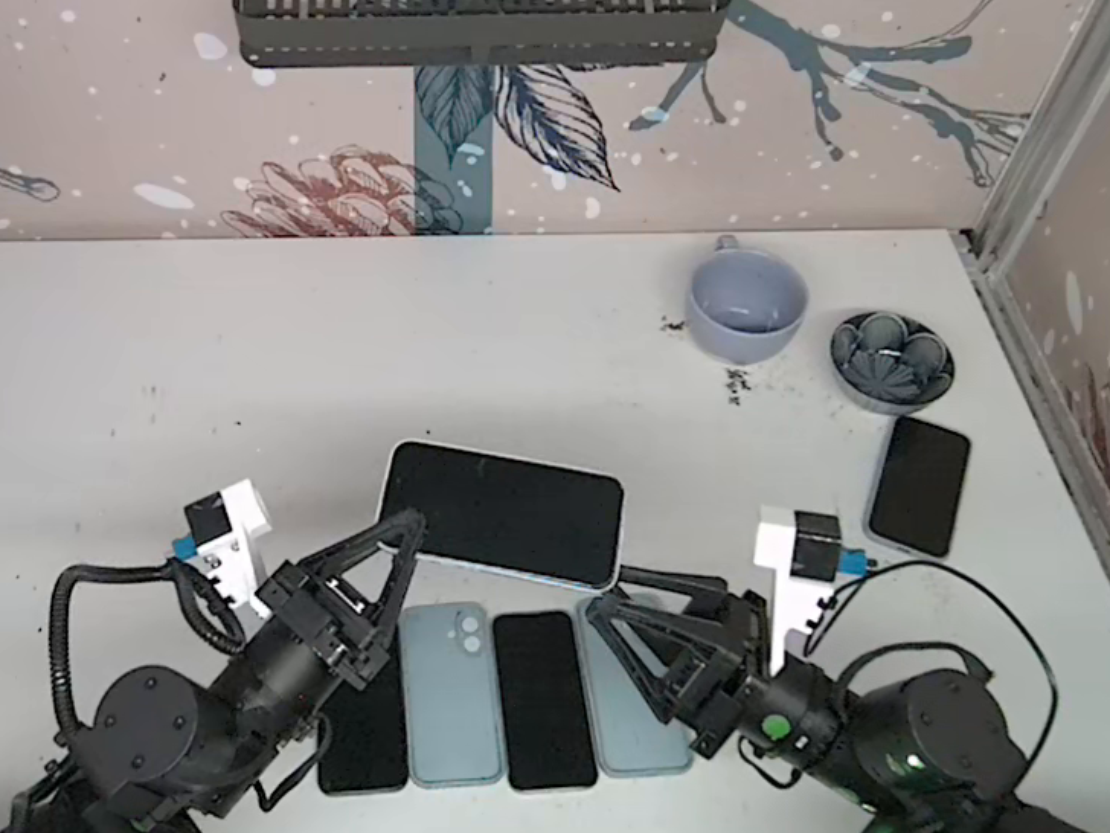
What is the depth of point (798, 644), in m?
0.66
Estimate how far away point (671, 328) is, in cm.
117.4
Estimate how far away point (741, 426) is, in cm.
109.6
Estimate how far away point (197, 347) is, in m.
1.17
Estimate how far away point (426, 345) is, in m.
1.17
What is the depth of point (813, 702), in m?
0.65
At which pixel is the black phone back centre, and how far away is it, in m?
(545, 714), 0.891 m
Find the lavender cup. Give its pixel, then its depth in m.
(746, 305), 1.146 m
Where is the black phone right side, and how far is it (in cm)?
(918, 501), 101.7 cm
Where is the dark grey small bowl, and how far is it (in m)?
(888, 360), 1.117 m
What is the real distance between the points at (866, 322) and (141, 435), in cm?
73.1
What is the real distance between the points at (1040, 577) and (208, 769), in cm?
78.0
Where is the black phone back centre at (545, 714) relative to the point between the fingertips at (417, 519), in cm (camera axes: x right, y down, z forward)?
10.5, 18.9, 20.2
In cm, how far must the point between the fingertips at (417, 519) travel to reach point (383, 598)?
5.9
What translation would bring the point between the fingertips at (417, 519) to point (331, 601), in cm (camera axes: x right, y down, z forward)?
-5.0, 4.2, -4.1
